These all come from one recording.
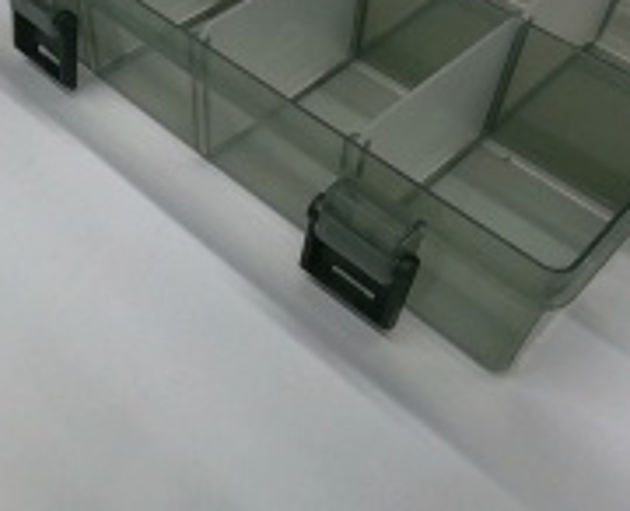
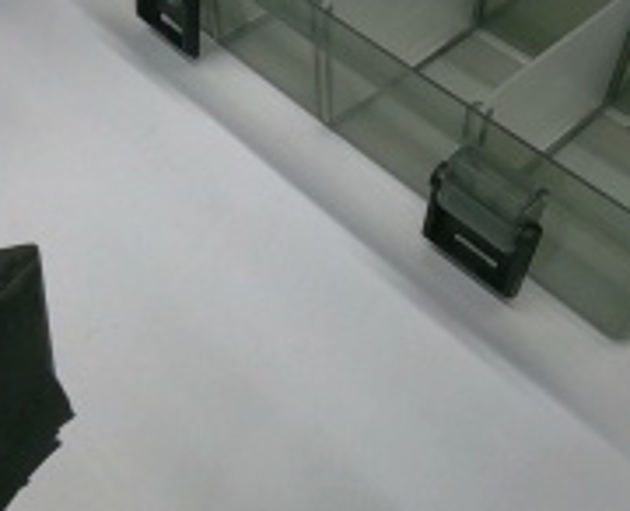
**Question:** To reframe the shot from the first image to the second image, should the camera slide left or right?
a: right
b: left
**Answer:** b

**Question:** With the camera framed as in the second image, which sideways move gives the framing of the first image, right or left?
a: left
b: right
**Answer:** b

